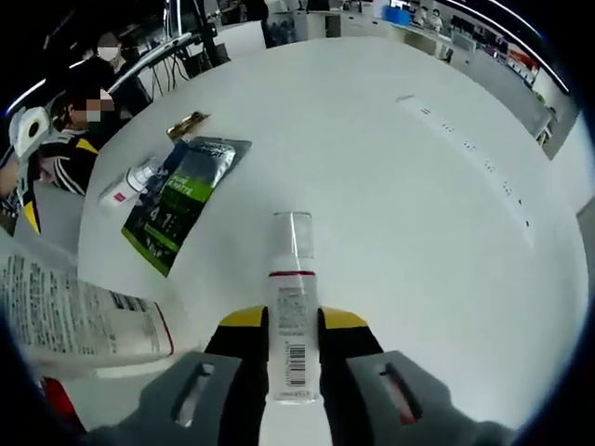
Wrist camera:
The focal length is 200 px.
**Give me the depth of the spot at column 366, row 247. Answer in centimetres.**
13.6 centimetres.

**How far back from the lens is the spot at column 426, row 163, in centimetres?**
16.5 centimetres.

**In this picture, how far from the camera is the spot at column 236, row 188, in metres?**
0.171 metres.

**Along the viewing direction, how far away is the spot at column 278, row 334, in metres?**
0.091 metres.

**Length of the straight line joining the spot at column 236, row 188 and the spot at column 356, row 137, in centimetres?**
13.2 centimetres.

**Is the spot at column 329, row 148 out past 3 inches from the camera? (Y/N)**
Y.

